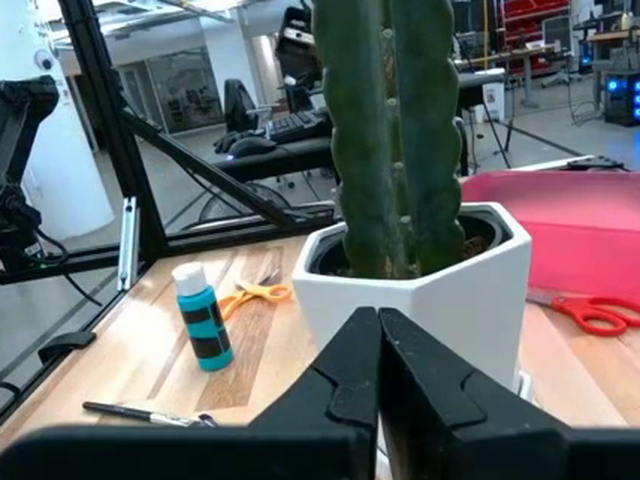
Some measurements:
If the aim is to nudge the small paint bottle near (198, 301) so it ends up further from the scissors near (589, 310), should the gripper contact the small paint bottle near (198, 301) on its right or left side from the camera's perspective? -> Right.
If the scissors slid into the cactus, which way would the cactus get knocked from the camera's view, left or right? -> Left.
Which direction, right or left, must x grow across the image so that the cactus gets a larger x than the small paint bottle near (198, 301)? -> Right.
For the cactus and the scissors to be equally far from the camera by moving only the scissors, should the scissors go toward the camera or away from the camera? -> Toward the camera.
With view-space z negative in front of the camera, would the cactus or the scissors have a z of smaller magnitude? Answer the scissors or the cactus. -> The cactus.
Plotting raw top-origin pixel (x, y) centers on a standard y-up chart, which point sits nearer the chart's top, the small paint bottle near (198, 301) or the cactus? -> The small paint bottle.
